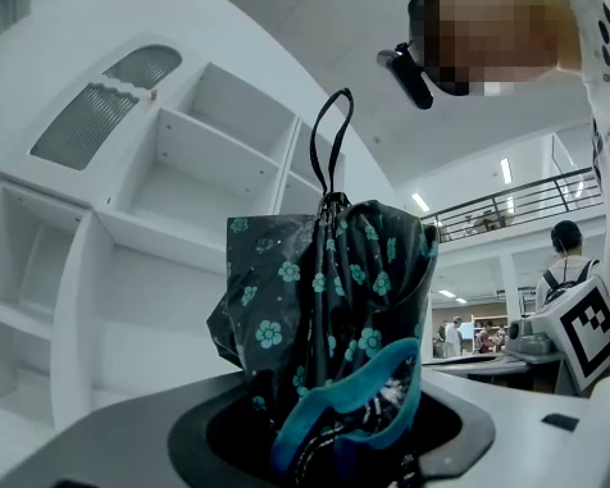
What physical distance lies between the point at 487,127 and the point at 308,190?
4.351 meters

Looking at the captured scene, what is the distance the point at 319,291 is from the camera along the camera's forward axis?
0.092 m

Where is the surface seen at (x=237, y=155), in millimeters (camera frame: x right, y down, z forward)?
(-207, -272, 578)

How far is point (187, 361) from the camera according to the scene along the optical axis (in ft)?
1.714

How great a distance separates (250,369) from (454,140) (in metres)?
4.765

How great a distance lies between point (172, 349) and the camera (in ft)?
1.676

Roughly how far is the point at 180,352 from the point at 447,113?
463.4 cm

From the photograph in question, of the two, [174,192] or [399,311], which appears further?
[174,192]

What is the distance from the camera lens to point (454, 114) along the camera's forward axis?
2.692 m

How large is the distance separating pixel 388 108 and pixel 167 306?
13.752 ft

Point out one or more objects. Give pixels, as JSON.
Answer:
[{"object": "teal strap", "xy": [359, 396]}]

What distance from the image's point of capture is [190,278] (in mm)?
620

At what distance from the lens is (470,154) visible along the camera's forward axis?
3.139 m

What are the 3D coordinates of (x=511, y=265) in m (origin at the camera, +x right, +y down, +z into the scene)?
(3.493, 0.218, 2.204)

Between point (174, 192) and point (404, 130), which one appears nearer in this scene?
point (174, 192)

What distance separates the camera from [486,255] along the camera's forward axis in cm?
256.7

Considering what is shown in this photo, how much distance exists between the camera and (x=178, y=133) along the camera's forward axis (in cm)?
49.1

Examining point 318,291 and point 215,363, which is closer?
point 318,291
